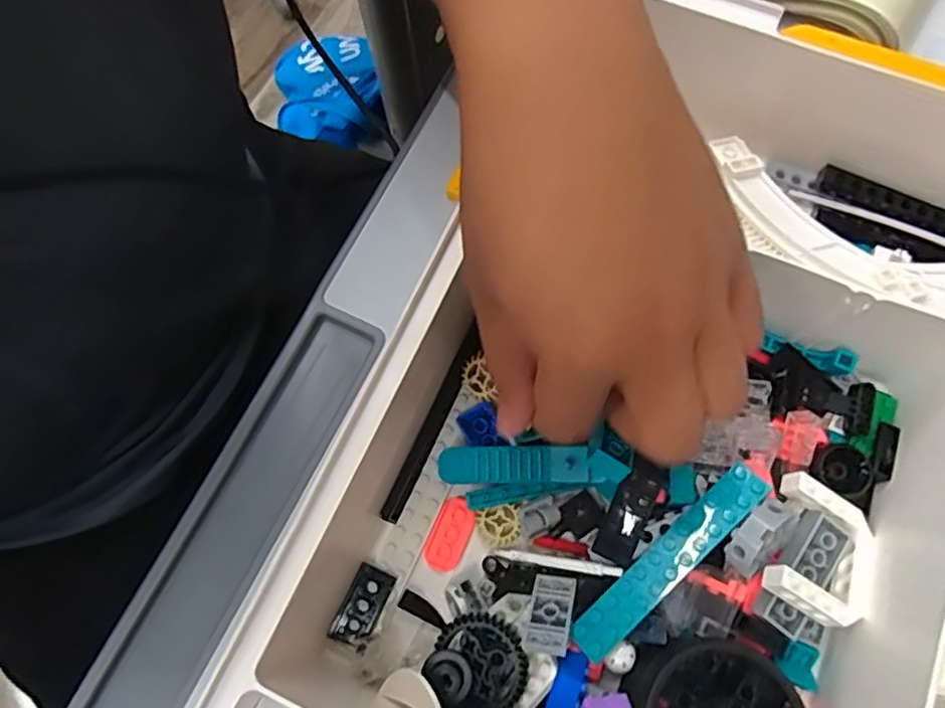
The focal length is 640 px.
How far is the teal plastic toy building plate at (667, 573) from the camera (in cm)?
24.7
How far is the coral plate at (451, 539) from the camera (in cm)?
27.8
